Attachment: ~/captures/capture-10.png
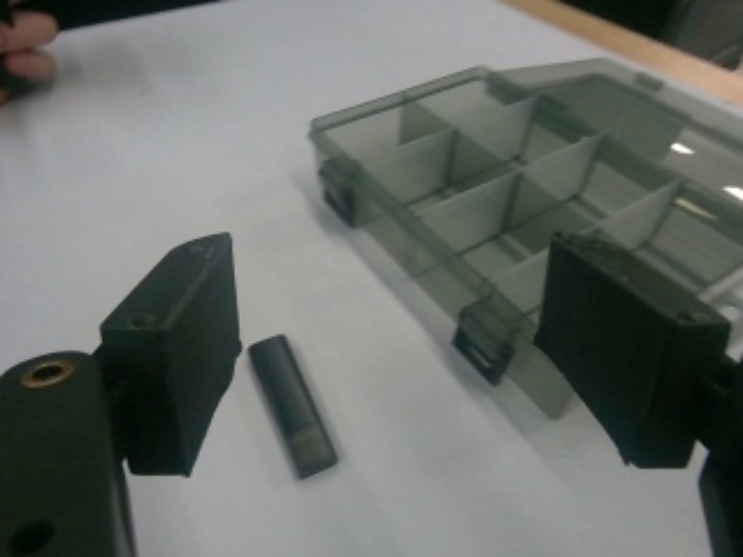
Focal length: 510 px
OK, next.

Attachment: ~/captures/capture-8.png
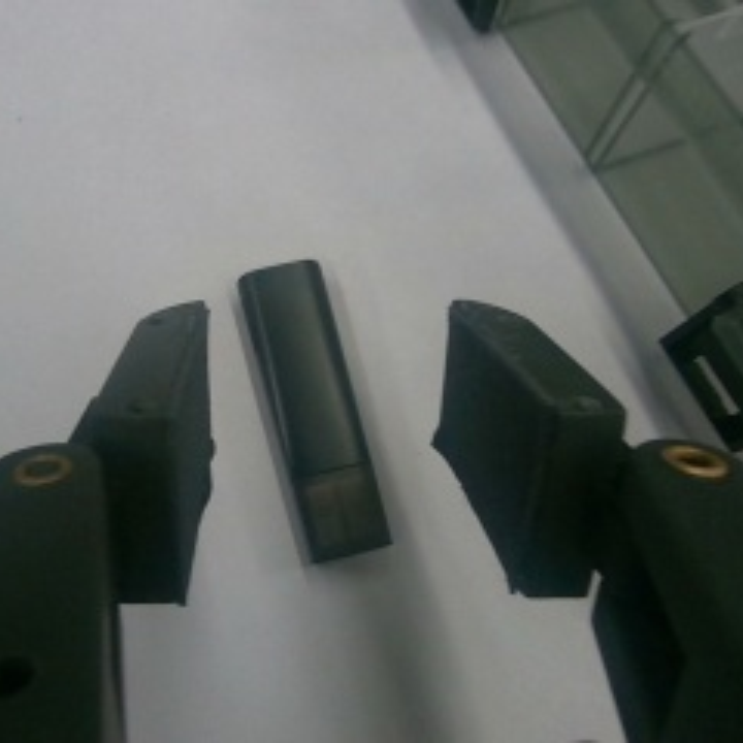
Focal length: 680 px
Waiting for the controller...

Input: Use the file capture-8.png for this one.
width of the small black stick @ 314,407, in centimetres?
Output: Approx. 1.6 centimeters.
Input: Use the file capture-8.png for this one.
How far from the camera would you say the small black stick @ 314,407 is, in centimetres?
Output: Approx. 13.2 centimeters.
